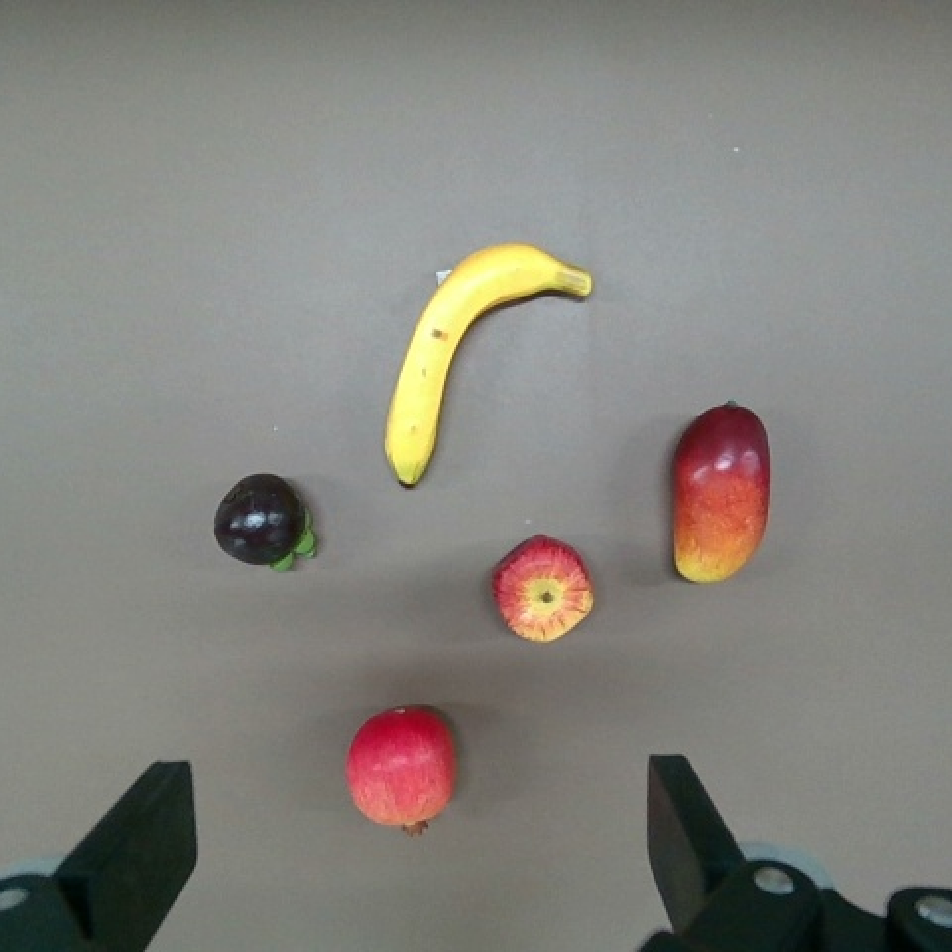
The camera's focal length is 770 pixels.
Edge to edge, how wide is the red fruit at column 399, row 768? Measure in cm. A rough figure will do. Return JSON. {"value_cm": 7}
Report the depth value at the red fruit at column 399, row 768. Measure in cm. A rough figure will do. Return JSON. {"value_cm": 51}
